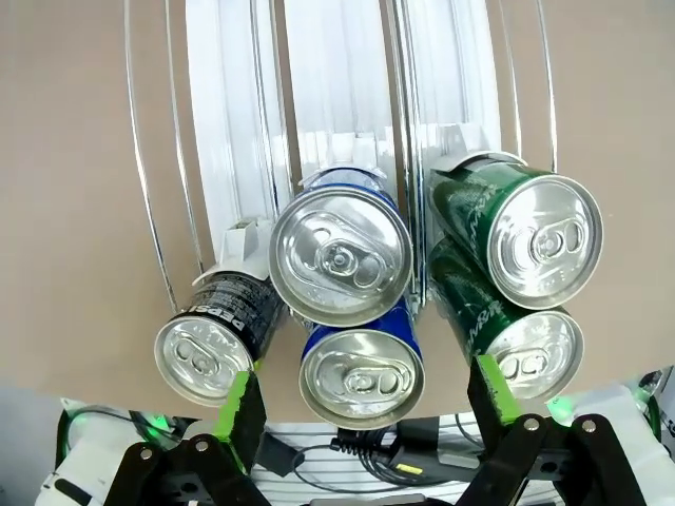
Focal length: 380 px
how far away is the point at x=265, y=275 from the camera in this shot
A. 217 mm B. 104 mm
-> A.
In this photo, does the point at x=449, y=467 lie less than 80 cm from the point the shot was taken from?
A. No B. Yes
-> B.
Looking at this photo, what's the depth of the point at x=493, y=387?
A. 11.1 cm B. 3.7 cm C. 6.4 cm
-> A.
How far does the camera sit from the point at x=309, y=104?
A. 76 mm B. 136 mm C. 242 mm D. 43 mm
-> C.
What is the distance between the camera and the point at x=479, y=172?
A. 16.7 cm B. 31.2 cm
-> A.
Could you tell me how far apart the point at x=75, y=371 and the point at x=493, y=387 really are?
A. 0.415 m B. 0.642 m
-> A.
